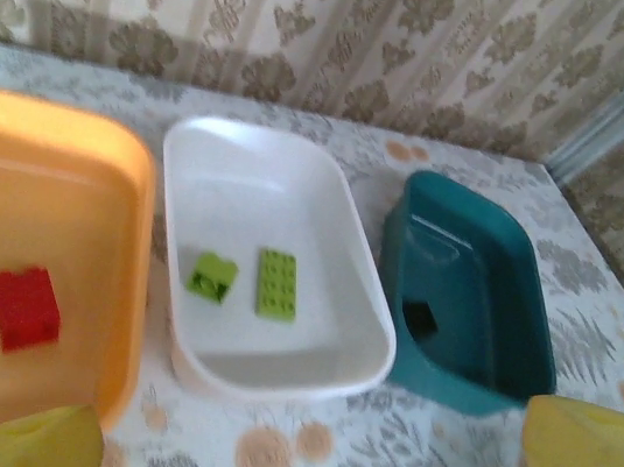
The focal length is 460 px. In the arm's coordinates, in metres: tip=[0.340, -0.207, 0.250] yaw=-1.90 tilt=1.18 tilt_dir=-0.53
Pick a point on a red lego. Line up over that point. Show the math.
Red lego: pixel (27, 312)
Going straight down, the gripper lands: below the picture
Gap right in the picture ~ -0.093 m
Gap up in the picture ~ 0.113 m
Picture right, in the arm's axes = (cos(yaw), sin(yaw)) = (cos(-1.90), sin(-1.90)) = (-0.323, -0.946)
Picture up, in the arm's axes = (-sin(yaw), cos(yaw)) = (0.946, -0.323)
Move = gap right * picture right + gap up * picture up = -0.093 * (-0.323, -0.946) + 0.113 * (0.946, -0.323) = (0.137, 0.051) m
New position = tip + move = (0.340, -0.207) + (0.137, 0.051) = (0.477, -0.156) m
Length of the move = sqrt(0.137**2 + 0.051**2) = 0.146 m
Lined up before the move (within 0.02 m)? 0.146 >= 0.02, so no
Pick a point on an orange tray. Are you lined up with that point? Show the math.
Orange tray: pixel (37, 182)
Going straight down, the gripper lands: below the picture
Gap right in the picture ~ -0.130 m
Gap up in the picture ~ 0.237 m
Picture right, in the arm's axes = (cos(yaw), sin(yaw)) = (cos(-1.90), sin(-1.90)) = (-0.323, -0.946)
Picture up, in the arm's axes = (-sin(yaw), cos(yaw)) = (0.946, -0.323)
Move = gap right * picture right + gap up * picture up = -0.130 * (-0.323, -0.946) + 0.237 * (0.946, -0.323) = (0.266, 0.046) m
New position = tip + move = (0.340, -0.207) + (0.266, 0.046) = (0.606, -0.161) m
Length of the move = sqrt(0.266**2 + 0.046**2) = 0.270 m
Lined up (within 0.02 m)? 0.270 >= 0.02, so no
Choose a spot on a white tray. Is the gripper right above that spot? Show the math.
White tray: pixel (250, 188)
Going straight down, the gripper lands: below the picture
Gap right in the picture ~ 0.039 m
Gap up in the picture ~ 0.302 m
Picture right, in the arm's axes = (cos(yaw), sin(yaw)) = (cos(-1.90), sin(-1.90)) = (-0.323, -0.946)
Picture up, in the arm's axes = (-sin(yaw), cos(yaw)) = (0.946, -0.323)
Move = gap right * picture right + gap up * picture up = 0.039 * (-0.323, -0.946) + 0.302 * (0.946, -0.323) = (0.273, -0.134) m
New position = tip + move = (0.340, -0.207) + (0.273, -0.134) = (0.613, -0.341) m
Length of the move = sqrt(0.273**2 + (-0.134)**2) = 0.304 m
Lined up (within 0.02 m)? 0.304 >= 0.02, so no
